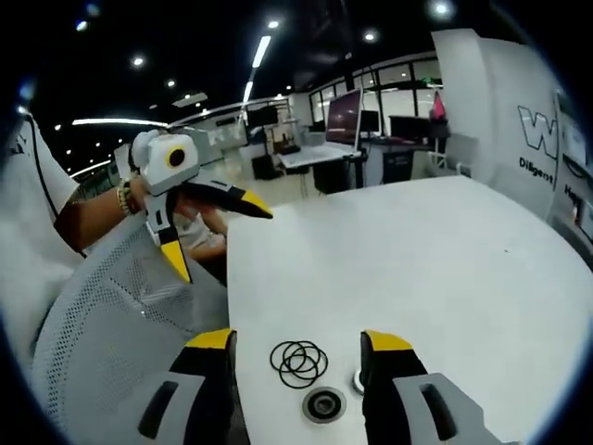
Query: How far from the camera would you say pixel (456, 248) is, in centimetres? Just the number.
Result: 31.4
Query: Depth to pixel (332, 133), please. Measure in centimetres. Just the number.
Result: 77.1
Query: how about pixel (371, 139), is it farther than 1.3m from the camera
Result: yes
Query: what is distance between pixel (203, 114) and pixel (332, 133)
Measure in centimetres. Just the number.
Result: 511.6
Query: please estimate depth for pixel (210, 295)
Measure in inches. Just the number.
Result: 11.1
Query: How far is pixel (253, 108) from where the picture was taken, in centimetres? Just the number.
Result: 443.7
